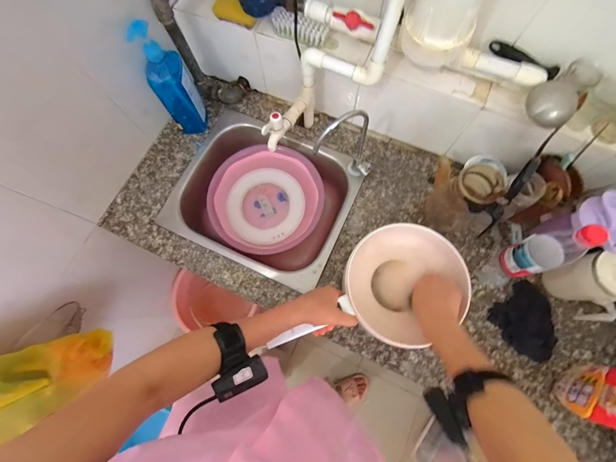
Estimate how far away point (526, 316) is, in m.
0.59
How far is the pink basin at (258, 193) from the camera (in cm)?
79.2
